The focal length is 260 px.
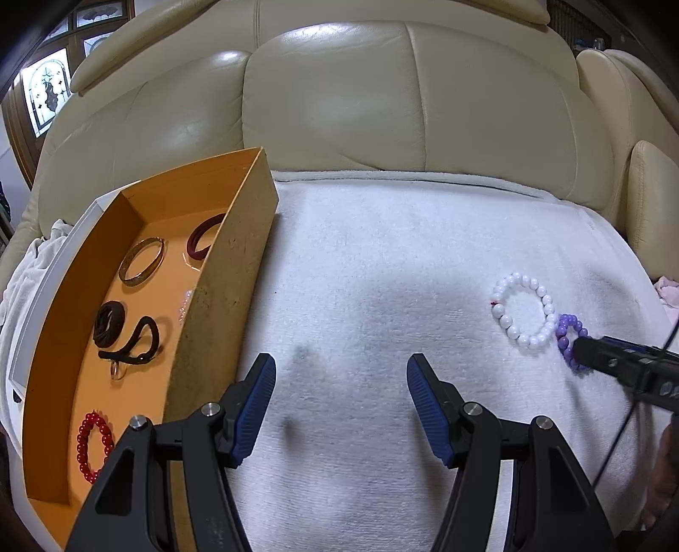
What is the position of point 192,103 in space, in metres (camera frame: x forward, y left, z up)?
(0.275, 0.226, 0.290)

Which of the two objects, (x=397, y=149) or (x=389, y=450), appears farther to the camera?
(x=397, y=149)

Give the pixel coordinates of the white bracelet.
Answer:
[524, 310]

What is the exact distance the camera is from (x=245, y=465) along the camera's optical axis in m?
0.12

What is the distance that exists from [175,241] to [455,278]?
25.9cm

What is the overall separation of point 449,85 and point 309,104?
0.18 metres

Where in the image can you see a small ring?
(117, 371)

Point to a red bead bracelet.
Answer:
(94, 446)

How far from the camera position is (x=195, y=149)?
0.30 metres

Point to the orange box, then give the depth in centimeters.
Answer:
(229, 271), 14.5 centimeters

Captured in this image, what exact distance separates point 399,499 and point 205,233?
0.26 metres

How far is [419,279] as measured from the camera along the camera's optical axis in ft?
0.60

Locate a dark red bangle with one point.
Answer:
(203, 235)

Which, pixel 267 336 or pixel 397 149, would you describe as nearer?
pixel 267 336

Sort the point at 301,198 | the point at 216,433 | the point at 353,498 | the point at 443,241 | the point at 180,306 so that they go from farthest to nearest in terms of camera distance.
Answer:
1. the point at 301,198
2. the point at 443,241
3. the point at 180,306
4. the point at 353,498
5. the point at 216,433

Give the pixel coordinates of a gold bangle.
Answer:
[142,261]

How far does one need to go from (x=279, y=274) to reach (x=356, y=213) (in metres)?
0.10

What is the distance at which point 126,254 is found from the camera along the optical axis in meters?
0.23

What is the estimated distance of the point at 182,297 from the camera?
18.1cm

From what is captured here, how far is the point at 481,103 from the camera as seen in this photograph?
0.745ft

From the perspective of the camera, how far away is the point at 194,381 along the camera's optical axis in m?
0.10

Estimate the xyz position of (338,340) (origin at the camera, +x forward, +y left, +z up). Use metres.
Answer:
(0.157, 0.000, -0.030)

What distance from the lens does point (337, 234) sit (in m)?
0.22
